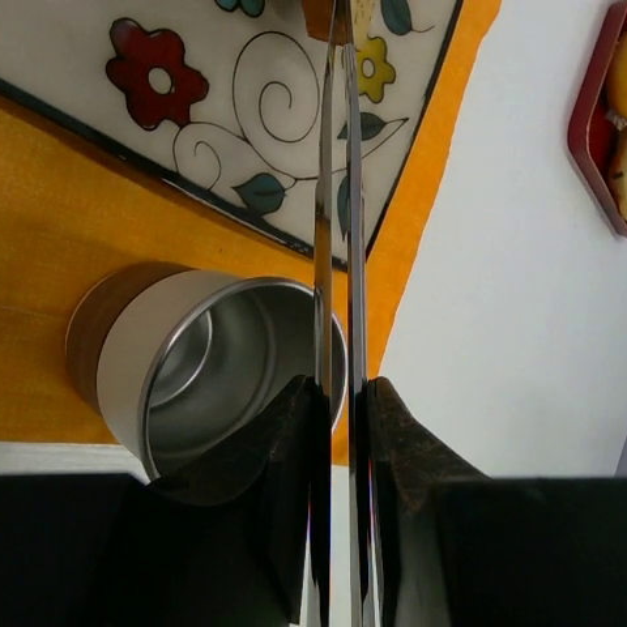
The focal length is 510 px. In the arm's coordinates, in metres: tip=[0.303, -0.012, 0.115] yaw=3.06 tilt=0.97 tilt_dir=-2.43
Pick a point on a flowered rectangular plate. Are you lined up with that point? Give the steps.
Flowered rectangular plate: pixel (199, 90)
Spot straight below the gripper: (176, 316)
Error right in the image ≈ 0.013 m
Error up in the image ≈ 0.090 m
Image right, in the arm's axes = (cos(yaw), sin(yaw)) = (cos(3.06), sin(3.06)) = (-0.997, 0.082)
Image up, in the arm's axes = (-sin(yaw), cos(yaw)) = (-0.082, -0.997)
Move = error right × image right + error up × image up = 0.013 × (-0.997, 0.082) + 0.090 × (-0.082, -0.997) = (-0.020, -0.089) m
Goal = tip + move = (0.303, -0.012) + (-0.020, -0.089) = (0.283, -0.101) m
Distance to move = √((-0.020)² + (-0.089)²) = 0.091 m
Lined up (within 0.02 m)? 0.091 ≥ 0.02, so no
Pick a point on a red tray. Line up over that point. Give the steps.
Red tray: pixel (591, 133)
Spot straight below the gripper: (176, 316)
Error right in the image ≈ 0.423 m
Error up in the image ≈ 0.099 m
Image right, in the arm's axes = (cos(yaw), sin(yaw)) = (cos(3.06), sin(3.06)) = (-0.997, 0.082)
Image up, in the arm's axes = (-sin(yaw), cos(yaw)) = (-0.082, -0.997)
Move = error right × image right + error up × image up = 0.423 × (-0.997, 0.082) + 0.099 × (-0.082, -0.997) = (-0.430, -0.064) m
Goal = tip + move = (0.303, -0.012) + (-0.430, -0.064) = (-0.127, -0.076) m
Distance to move = √((-0.430)² + (-0.064)²) = 0.435 m
Lined up to begin with (within 0.02 m)? 0.435 ≥ 0.02, so no
